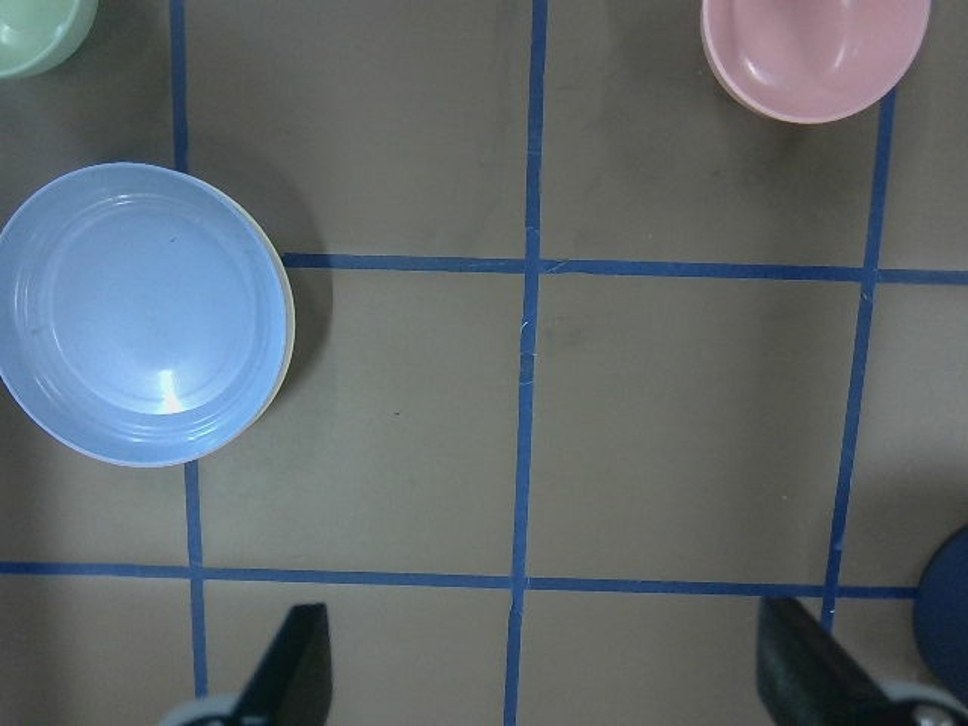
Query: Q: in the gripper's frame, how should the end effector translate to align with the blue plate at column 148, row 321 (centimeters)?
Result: Roughly 25.5cm to the left and 4.9cm up.
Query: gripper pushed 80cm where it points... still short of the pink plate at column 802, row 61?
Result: No
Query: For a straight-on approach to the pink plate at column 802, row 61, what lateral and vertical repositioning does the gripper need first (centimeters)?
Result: Correction is 19.6cm to the right and 22.3cm up.
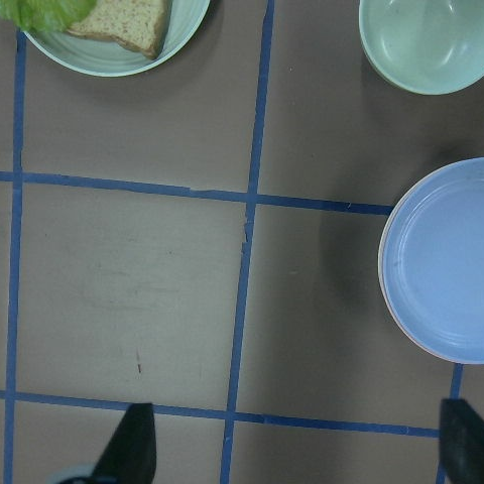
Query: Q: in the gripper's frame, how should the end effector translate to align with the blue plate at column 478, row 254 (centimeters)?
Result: Roughly 21.6cm to the right and 0.9cm up.
